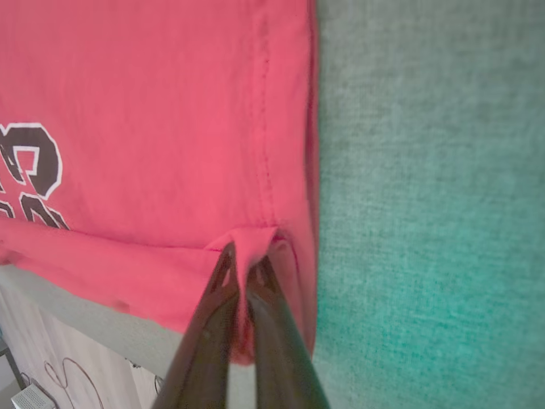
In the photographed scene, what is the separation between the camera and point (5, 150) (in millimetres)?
179

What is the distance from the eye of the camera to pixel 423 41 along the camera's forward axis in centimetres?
7.4

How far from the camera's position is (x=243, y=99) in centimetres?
9.4

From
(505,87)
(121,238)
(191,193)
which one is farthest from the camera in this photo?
(121,238)

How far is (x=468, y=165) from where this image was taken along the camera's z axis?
0.254 feet

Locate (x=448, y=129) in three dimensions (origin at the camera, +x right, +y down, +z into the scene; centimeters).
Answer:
(4.4, -1.9, 7.7)

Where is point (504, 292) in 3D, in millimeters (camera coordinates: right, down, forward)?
(66, 25, 83)

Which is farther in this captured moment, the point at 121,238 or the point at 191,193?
the point at 121,238

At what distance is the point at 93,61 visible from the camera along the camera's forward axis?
11.8 cm

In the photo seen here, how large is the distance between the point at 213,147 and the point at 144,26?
0.168ft

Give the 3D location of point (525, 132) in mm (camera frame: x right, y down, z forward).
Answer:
(59, -17, 71)

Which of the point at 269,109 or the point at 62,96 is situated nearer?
the point at 269,109

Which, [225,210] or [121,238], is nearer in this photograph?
[225,210]

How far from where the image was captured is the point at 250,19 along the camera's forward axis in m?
0.09

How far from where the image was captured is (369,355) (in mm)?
110

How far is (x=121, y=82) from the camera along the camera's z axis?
114mm

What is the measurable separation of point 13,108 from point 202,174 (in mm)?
152

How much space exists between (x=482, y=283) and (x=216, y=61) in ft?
0.35

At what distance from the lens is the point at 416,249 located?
0.292 ft

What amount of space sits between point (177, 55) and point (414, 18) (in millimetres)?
73

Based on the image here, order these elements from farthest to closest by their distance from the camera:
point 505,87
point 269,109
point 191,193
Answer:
point 191,193 > point 269,109 > point 505,87

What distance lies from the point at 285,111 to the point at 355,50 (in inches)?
0.94

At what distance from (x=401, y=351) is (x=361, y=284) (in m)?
0.03
